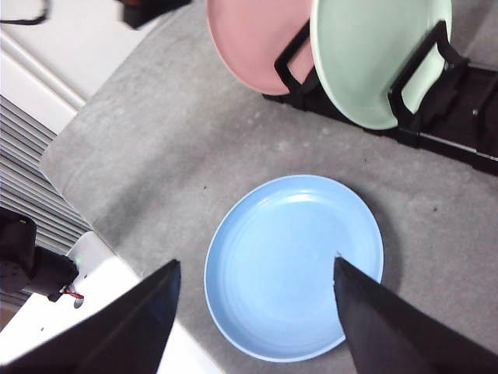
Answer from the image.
Query: left/right distance from the fingertips to the rack at pixel (459, 116)
a: 220 millimeters to the left
b: 220 millimeters to the right
Result: b
Query: I want to know how far the blue plate at pixel (294, 265) is from the camera.
a: 382 millimeters
b: 269 millimeters
Result: a
Query: If the end effector wanted to touch the pink plate at pixel (254, 38), how should it shift along each of its own axes?
a: 2 millimeters to the left / 86 millimeters up / 418 millimeters forward
b: 2 millimeters to the left / 86 millimeters down / 418 millimeters forward
Result: a
